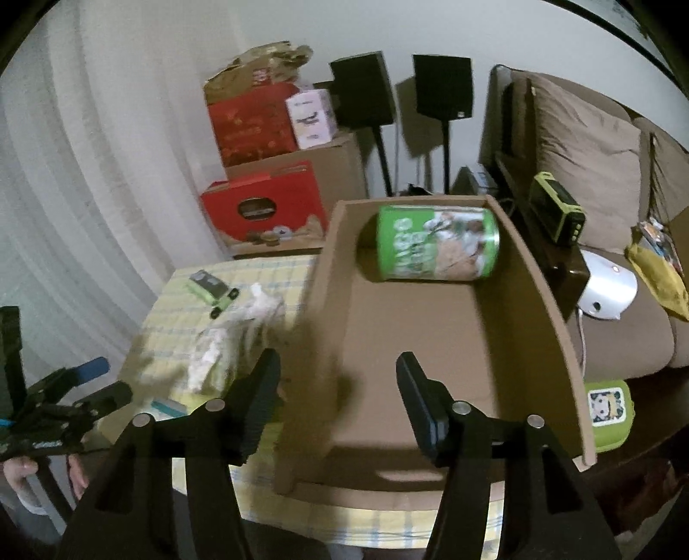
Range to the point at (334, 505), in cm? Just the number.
12.2
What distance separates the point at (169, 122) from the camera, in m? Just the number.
0.424
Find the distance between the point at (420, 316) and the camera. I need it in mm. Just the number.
317
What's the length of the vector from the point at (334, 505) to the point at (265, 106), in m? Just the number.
0.762
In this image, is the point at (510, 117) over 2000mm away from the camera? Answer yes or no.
no
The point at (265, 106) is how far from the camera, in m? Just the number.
0.554
